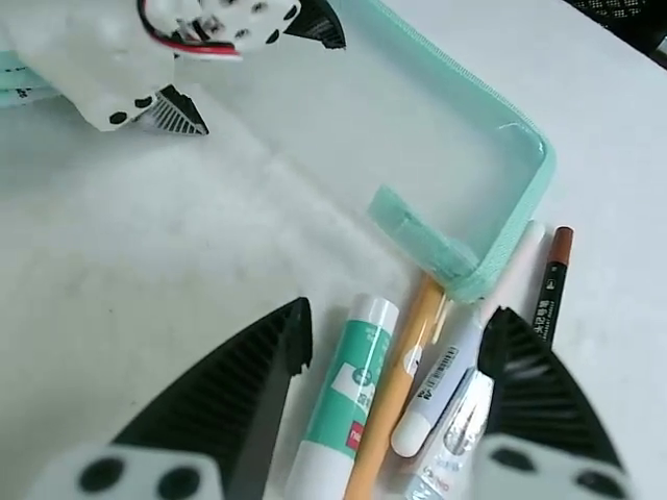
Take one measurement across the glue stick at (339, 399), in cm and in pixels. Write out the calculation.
Real span ≈ 1.9 cm
Edge pixels: (320, 394), (369, 408)
Apparent span = sqrt((369 - 320)^2 + (408 - 394)^2) = 51 px
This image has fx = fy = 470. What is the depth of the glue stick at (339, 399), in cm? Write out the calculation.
Depth = focal length * real span / apparent span = 470 * 1.9 / 51 = 17.5 cm
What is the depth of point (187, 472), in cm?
7.3
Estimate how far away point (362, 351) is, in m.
0.178
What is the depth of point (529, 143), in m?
0.266
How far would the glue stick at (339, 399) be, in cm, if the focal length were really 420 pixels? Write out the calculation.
Depth = focal length * real span / apparent span = 420 * 1.9 / 51 = 15.6 cm
